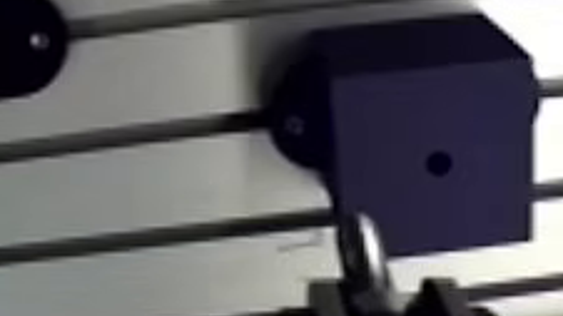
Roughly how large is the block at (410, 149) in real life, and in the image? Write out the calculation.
Real size: about 9.2 cm
Opposite edges: (395, 23), (423, 253)
Apparent size = sqrt((423 - 395)^2 + (253 - 23)^2) = 232 px
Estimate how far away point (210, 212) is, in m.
0.430
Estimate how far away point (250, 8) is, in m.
0.396
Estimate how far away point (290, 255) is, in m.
0.439
